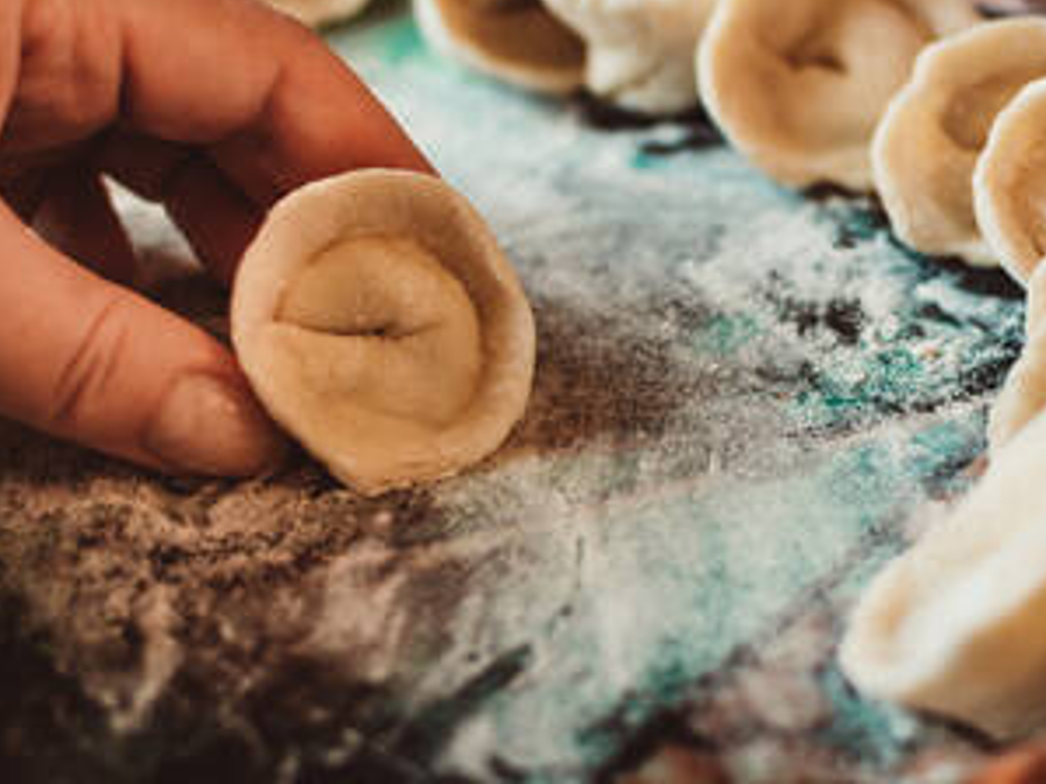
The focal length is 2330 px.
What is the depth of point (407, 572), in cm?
27.9
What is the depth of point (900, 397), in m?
0.303
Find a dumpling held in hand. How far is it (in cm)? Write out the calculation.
Location: (383, 327)
Endpoints: (299, 190), (467, 467)
Span in the image = √((467 − 299)² + (467 − 190)²) = 324 px
Actual span ≈ 4.1 cm
Distance = focal length × actual span / span in the image = 2330 × 4.1 / 324 = 29.5 cm
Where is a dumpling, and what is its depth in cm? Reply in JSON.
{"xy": [1033, 579], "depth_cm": 24.5}
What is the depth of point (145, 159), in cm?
33.1
